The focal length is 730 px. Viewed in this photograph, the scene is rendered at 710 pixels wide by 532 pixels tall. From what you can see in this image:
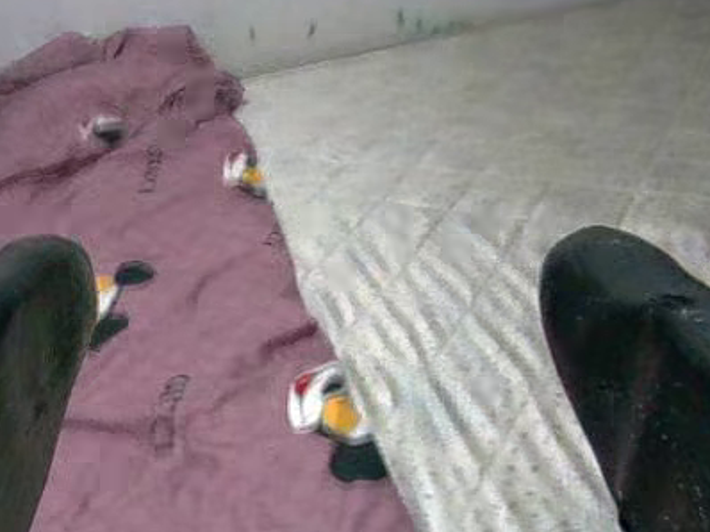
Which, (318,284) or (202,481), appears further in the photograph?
(318,284)

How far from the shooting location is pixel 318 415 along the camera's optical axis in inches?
23.09

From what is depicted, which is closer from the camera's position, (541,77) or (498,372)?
(498,372)

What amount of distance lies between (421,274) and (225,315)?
0.206m

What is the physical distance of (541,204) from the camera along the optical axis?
86.4 cm

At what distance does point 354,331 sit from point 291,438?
0.157 metres

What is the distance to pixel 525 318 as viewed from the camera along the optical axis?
69.4 centimetres

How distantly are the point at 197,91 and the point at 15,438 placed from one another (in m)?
1.135

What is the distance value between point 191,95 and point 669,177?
0.693 m

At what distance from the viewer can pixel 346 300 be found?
74.0cm

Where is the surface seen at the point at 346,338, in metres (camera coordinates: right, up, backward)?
(-0.009, -0.067, -0.691)

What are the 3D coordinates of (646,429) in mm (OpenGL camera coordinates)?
(30, -17, -80)

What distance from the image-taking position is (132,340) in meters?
0.693

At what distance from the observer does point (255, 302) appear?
0.720m

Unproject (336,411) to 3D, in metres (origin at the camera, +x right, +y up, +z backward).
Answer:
(-0.016, -0.115, -0.587)

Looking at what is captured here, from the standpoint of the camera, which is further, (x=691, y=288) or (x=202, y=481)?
(x=202, y=481)

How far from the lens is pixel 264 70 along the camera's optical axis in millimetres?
1364

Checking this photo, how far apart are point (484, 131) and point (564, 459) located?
592 millimetres

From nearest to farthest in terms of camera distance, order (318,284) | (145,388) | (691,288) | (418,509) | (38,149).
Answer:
1. (691,288)
2. (418,509)
3. (145,388)
4. (318,284)
5. (38,149)

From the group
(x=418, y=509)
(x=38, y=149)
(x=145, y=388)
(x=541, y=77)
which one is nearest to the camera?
(x=418, y=509)

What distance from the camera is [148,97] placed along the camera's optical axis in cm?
112.1

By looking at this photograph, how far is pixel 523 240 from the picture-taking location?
31.69 inches

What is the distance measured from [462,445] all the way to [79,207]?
0.588 meters
